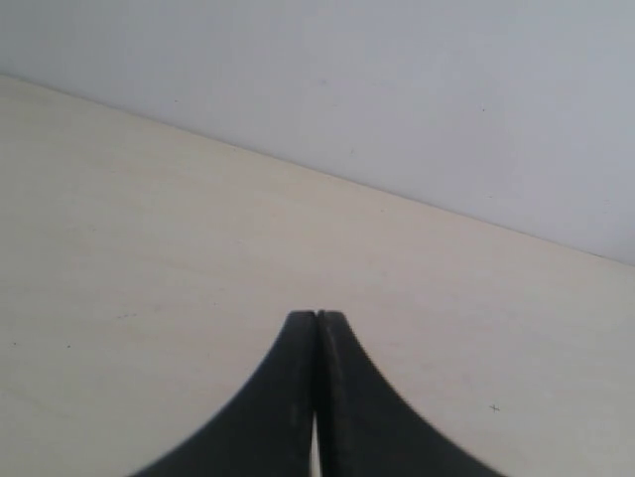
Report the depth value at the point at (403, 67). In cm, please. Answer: 64.5
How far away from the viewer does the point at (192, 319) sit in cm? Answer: 38.3
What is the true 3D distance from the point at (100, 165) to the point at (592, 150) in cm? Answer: 69.6
